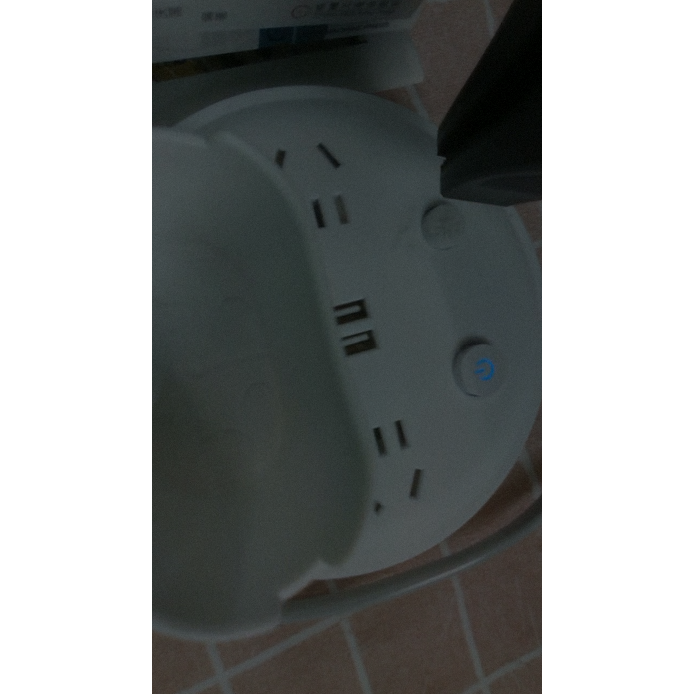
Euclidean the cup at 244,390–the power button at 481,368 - 64 mm.
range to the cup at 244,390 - 120 mm.
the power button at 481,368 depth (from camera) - 134 mm.
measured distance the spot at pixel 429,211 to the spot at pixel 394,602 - 121 mm.
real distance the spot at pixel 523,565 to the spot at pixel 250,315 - 131 mm.
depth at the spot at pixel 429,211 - 135 mm.
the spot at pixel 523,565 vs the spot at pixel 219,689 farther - The spot at pixel 523,565.
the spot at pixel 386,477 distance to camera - 127 mm.
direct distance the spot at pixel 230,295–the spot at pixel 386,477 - 61 mm.
